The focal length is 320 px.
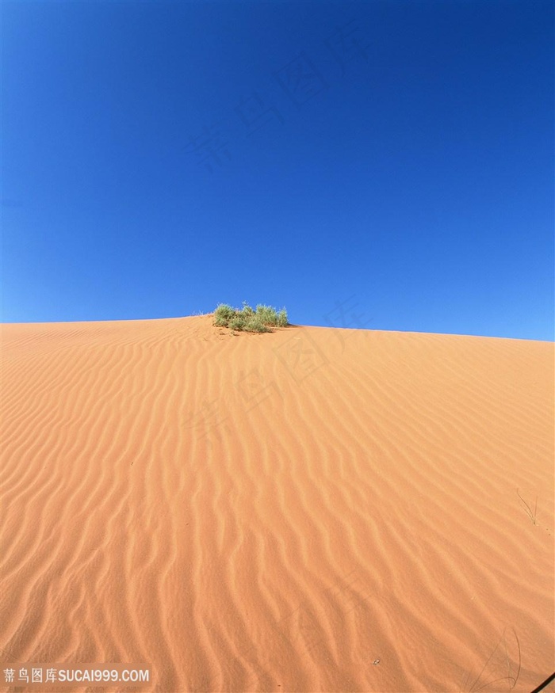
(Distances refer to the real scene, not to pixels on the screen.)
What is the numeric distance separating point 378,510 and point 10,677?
292cm

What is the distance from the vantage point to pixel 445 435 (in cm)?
433

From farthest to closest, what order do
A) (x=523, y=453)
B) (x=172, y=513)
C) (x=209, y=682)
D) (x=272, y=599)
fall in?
(x=523, y=453)
(x=172, y=513)
(x=272, y=599)
(x=209, y=682)

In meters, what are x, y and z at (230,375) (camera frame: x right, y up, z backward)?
(-0.86, -0.52, -5.88)

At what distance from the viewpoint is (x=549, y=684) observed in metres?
1.84

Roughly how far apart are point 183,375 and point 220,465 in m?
2.53

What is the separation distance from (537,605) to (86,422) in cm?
537

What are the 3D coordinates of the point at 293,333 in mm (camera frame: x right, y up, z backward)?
(417, 326, -8273)

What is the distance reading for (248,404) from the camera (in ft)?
16.3

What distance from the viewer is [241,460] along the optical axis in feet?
12.7

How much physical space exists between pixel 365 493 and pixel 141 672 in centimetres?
228

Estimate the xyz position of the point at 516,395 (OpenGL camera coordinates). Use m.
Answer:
(4.03, -0.83, -5.43)

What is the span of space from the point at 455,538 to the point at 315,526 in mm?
1224

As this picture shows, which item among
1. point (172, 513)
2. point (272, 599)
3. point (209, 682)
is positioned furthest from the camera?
point (172, 513)

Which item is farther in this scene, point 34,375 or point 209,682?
point 34,375

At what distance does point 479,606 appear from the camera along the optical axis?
2.31 m

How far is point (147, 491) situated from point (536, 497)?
162 inches

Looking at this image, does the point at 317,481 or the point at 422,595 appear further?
the point at 317,481

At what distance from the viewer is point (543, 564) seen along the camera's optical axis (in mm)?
2654

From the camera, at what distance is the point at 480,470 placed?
3.72 meters

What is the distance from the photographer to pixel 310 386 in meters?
5.44

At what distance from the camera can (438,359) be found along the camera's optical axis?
22.1ft

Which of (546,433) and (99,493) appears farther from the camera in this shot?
(546,433)
